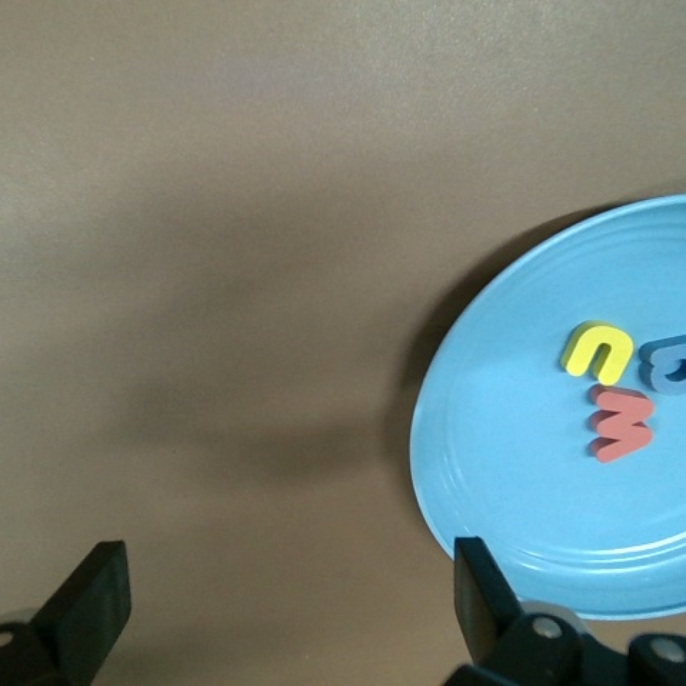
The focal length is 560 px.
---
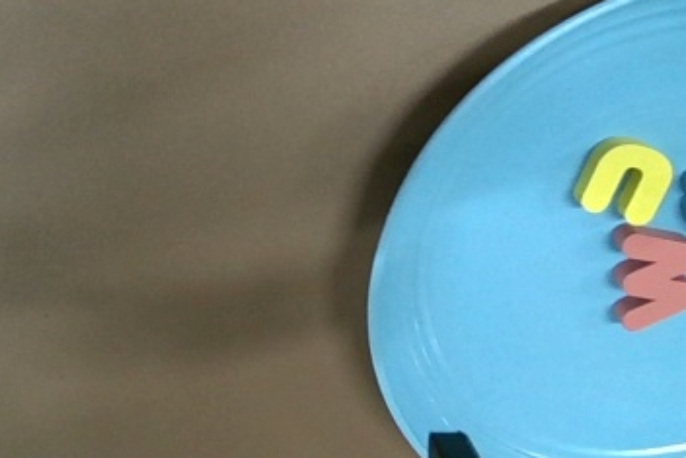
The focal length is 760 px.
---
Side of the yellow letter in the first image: right.
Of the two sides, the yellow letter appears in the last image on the right.
